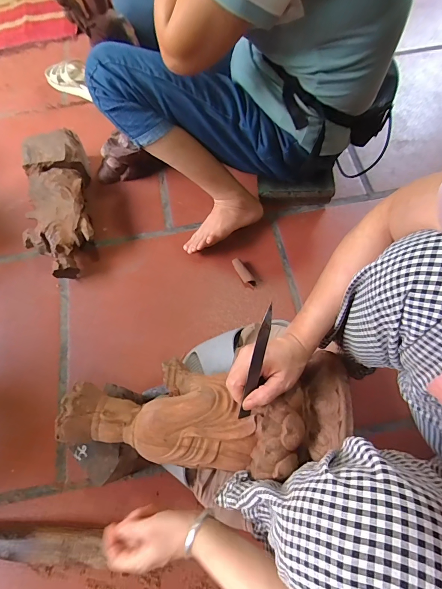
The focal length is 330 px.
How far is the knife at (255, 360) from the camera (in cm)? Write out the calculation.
Opposite edges: (272, 304), (243, 417)
True size across the line of sight: about 14.1 cm
Size in pixels = sqrt((272 - 243)^2 + (417 - 304)^2) = 117 px
Distance = focal length * true size / size in pixels = 330 * 14.1 / 117 = 39.8 cm
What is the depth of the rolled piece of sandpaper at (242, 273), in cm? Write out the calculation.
Opposite edges: (233, 258), (254, 287)
True size across the line of sight: about 8.2 cm
Size in pixels = sqrt((254 - 233)^2 + (287 - 258)^2) = 36 px
Distance = focal length * true size / size in pixels = 330 * 8.2 / 36 = 75.2 cm
